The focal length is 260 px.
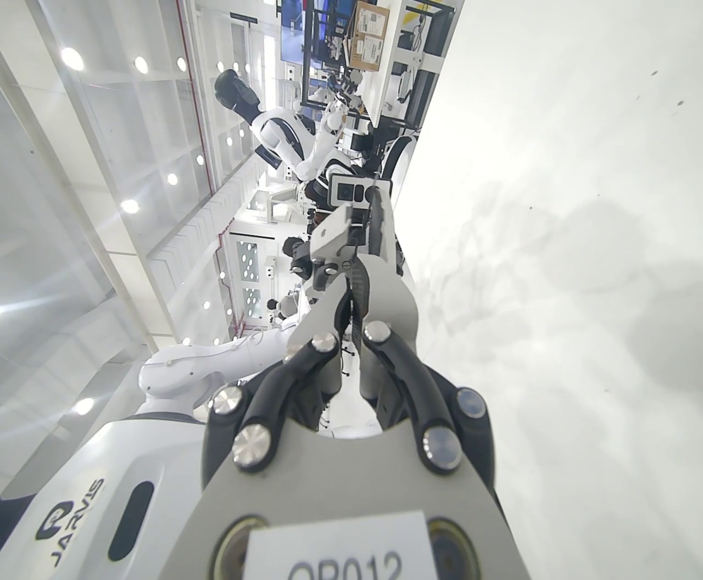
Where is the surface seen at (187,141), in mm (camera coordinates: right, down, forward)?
(-3146, -2568, 4600)

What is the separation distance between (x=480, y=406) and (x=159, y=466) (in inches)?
18.92

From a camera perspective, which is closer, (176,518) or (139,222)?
(176,518)

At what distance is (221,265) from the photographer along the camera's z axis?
573.8 cm

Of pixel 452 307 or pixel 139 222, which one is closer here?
pixel 452 307

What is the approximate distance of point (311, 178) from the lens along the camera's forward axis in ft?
4.64

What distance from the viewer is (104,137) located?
129.96 inches

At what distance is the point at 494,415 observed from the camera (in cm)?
22.5

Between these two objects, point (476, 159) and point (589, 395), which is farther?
point (476, 159)

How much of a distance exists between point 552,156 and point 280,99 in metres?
5.88

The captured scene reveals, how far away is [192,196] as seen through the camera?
497.8 centimetres

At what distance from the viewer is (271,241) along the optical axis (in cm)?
557.7

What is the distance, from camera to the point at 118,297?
418.6cm

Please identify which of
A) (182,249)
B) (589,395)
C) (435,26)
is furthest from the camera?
(182,249)

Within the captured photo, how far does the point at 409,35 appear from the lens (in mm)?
2040

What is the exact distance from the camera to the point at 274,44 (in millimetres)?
4360

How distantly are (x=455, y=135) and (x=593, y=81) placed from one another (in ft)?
0.60

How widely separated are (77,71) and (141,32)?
4.061ft

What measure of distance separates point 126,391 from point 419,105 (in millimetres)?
6046

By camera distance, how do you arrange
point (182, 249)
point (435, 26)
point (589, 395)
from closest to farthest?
point (589, 395)
point (435, 26)
point (182, 249)

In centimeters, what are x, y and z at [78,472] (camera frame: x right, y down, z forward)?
(-37.2, 26.0, 32.2)

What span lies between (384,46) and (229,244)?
5344mm

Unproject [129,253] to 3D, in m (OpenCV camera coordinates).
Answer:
(-3.485, -0.387, 3.775)
